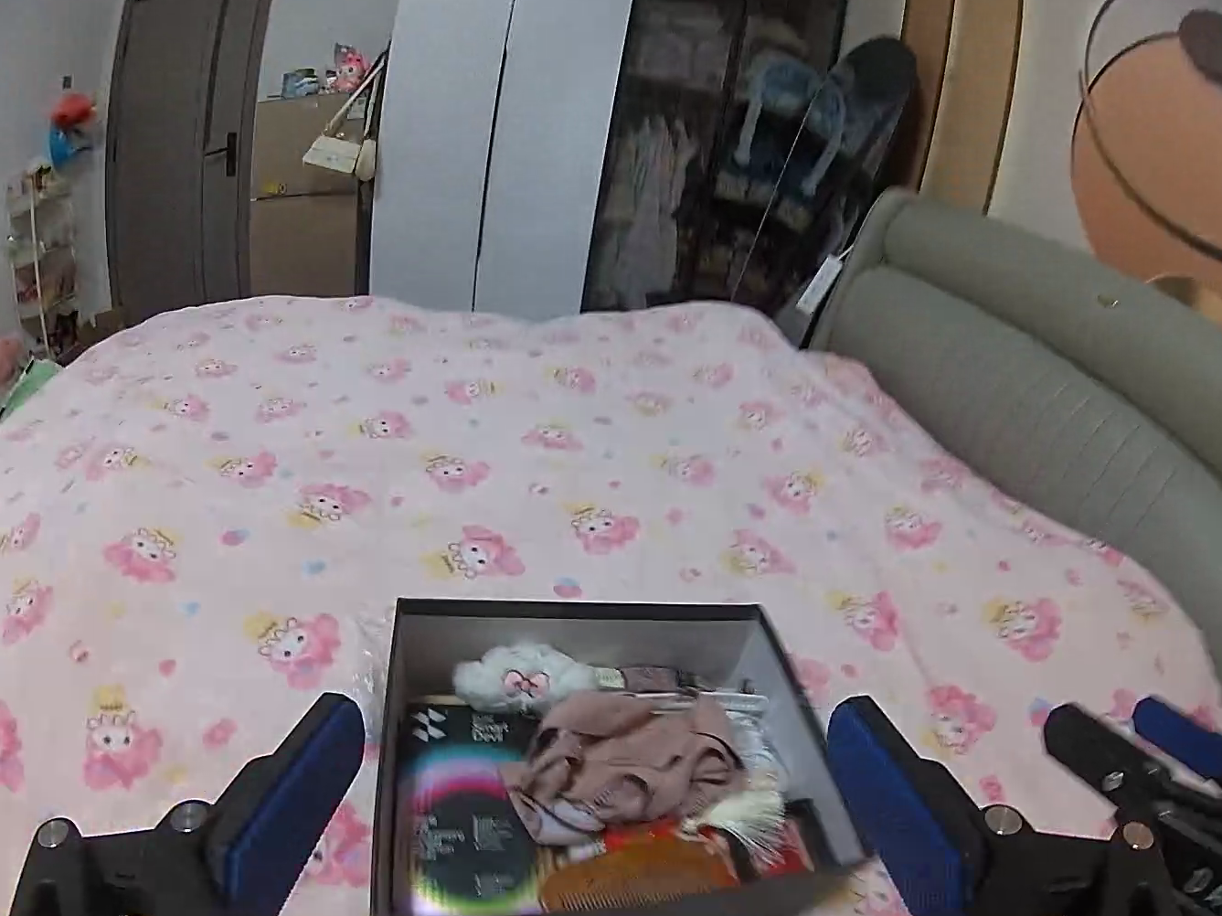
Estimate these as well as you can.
Operator: Fingers open to 10 centimetres. Is the white fluffy toy too wide for them?
Robot: No
Operator: In the image, should the wooden comb move up or down to reach the white fluffy toy?
Robot: Up
Operator: The white fluffy toy is the target. Which way does the black cardboard box at (728, 645) have to move in the image to reach it, right or left?
Robot: Left
Operator: The black cardboard box at (728, 645) is the goal: which vertical direction on screen gets the wooden comb there?
Robot: Up
Operator: The wooden comb stays put while the black cardboard box at (728, 645) is moved to it. Is that move closer to the camera or farther from the camera?
Robot: Closer
Operator: Along the camera's axes, how far is it from the black cardboard box at (728, 645) to the brown garment at (606, 761) in each of left/right, up/down and forward/back? Use cm.
Robot: 11.0 centimetres to the left / 6.1 centimetres down / 10.8 centimetres back
